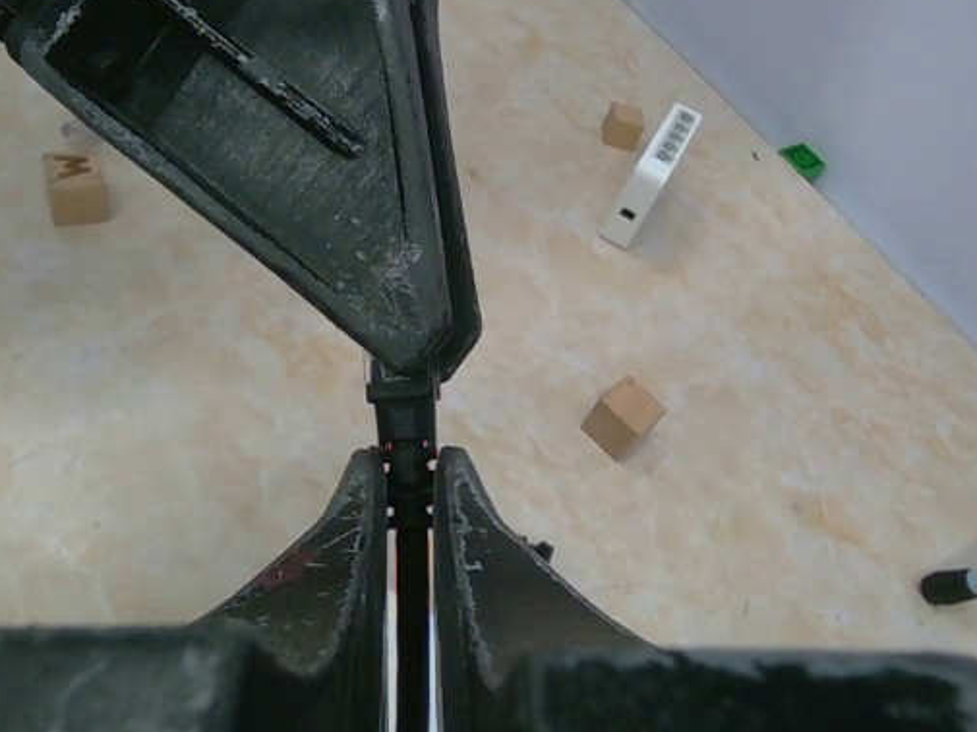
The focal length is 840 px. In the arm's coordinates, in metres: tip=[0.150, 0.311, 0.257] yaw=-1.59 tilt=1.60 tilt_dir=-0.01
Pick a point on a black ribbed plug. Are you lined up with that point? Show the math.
Black ribbed plug: at (401, 427)
Spot straight below the gripper: (419, 468)
Error right in the picture ≈ -0.006 m
Error up in the picture ≈ -0.001 m
Picture right, in the arm's axes = (cos(yaw), sin(yaw)) = (cos(-1.59), sin(-1.59)) = (-0.019, -1.000)
Picture up, in the arm's axes = (-sin(yaw), cos(yaw)) = (1.000, -0.019)
Move = error right * picture right + error up * picture up = -0.006 * (-0.019, -1.000) + (-0.001) * (1.000, -0.019) = (-0.001, 0.006) m
New position = tip + move = (0.150, 0.311) + (-0.001, 0.006) = (0.149, 0.317) m
Distance to move = sqrt((-0.001)^2 + 0.006^2) = 0.006 m
Lined up (within 0.02 m)? 0.006 < 0.02, so yes
